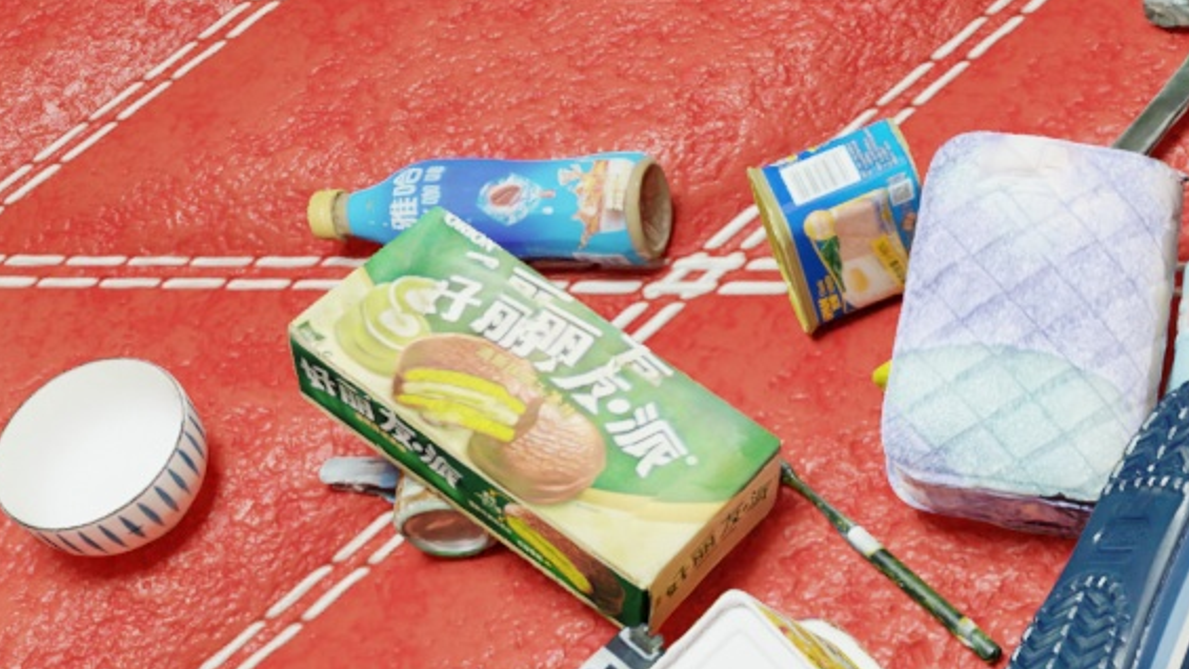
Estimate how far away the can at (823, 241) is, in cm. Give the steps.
Endpoints: (819, 146), (879, 304)
Real size ≈ 9.2 cm
Apparent size = sqrt((879 - 819)^2 + (304 - 146)^2) = 169 px
Focal length ≈ 1930 px
Distance from the camera = focal length * real size / apparent size = 1930 * 9.2 / 169 = 105.1 cm
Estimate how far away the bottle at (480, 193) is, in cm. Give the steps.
Endpoints: (309, 209), (673, 209)
Real size ≈ 21.5 cm
Apparent size = 673 - 309 = 364 px
Distance from the camera = focal length * real size / apparent size = 1930 * 21.5 / 364 = 114.0 cm
